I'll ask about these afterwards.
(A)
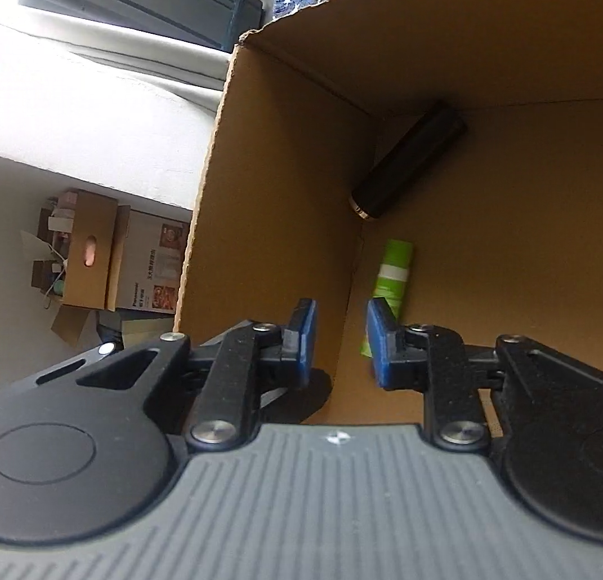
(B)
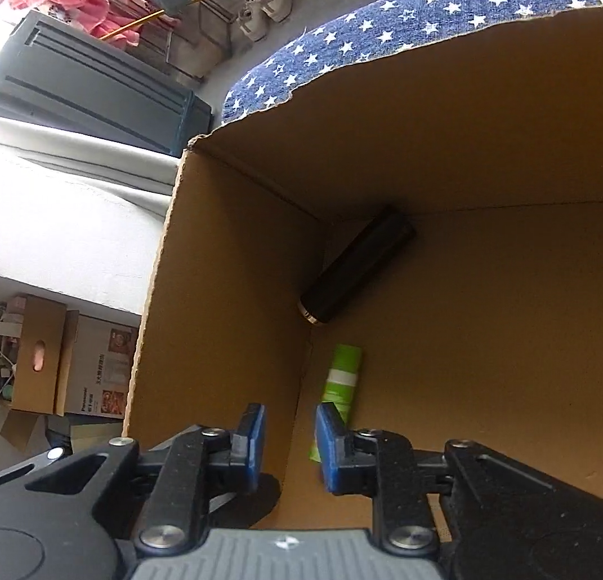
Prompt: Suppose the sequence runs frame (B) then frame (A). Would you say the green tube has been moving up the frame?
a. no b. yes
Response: b. yes

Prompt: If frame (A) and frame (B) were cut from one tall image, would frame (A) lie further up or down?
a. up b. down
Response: b. down

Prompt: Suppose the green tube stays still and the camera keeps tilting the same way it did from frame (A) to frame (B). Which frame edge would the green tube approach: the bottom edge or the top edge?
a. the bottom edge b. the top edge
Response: a. the bottom edge

